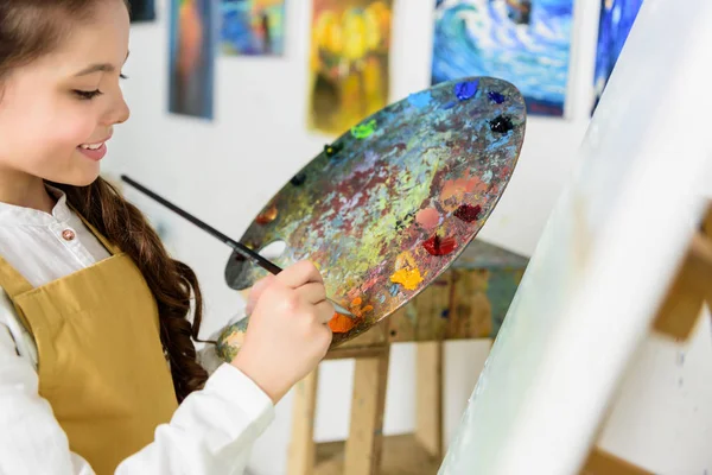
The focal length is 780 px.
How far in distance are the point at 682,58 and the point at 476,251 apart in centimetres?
104

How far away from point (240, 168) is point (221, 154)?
0.15 metres

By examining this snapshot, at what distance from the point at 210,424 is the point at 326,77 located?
1.52 meters

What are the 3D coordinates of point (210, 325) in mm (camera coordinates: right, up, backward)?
(-546, -332, -2926)

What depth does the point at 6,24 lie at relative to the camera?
779 mm

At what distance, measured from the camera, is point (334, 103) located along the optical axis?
2115mm

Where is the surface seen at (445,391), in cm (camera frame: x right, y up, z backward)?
(23, -39, -200)

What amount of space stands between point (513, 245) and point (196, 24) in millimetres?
1671

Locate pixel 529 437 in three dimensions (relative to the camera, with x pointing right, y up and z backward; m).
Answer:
(0.11, -0.13, -0.50)

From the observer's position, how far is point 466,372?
1917 millimetres

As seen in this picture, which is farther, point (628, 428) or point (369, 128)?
point (369, 128)

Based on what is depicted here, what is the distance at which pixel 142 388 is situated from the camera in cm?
94

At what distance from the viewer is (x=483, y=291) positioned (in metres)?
1.39

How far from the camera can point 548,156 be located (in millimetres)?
1522

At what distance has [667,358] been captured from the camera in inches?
19.0

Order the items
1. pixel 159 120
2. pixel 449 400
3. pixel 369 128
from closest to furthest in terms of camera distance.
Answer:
pixel 369 128 → pixel 449 400 → pixel 159 120

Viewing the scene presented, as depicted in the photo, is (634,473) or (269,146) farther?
(269,146)

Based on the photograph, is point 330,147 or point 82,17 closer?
point 82,17

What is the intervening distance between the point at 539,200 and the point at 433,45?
0.45 metres

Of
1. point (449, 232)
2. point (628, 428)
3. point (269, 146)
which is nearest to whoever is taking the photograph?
point (628, 428)

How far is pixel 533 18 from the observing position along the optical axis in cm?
149

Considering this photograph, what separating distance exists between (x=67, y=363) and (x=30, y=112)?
0.27 m

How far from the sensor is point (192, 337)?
112 cm
